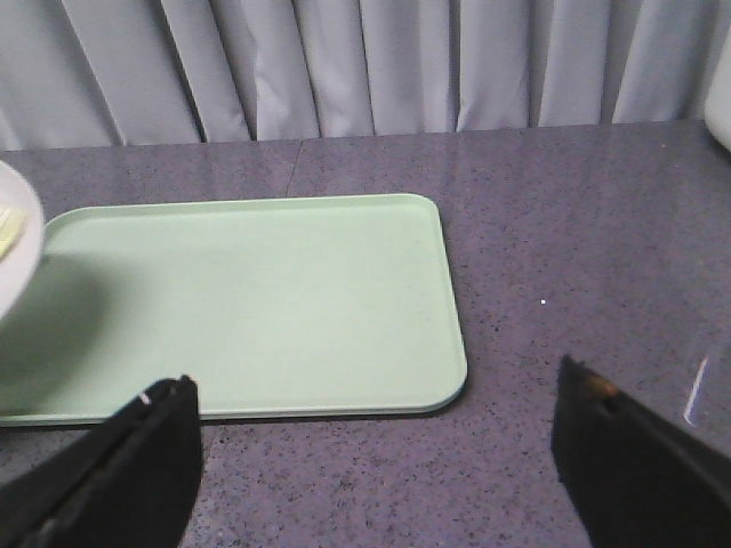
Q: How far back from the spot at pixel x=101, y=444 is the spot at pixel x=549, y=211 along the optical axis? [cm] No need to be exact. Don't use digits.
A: Forty-five centimetres.
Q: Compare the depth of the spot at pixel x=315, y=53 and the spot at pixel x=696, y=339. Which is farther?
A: The spot at pixel x=315, y=53.
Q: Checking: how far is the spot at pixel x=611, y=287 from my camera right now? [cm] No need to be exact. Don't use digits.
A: Forty-four centimetres.
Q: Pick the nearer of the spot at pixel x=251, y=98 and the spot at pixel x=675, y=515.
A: The spot at pixel x=675, y=515.
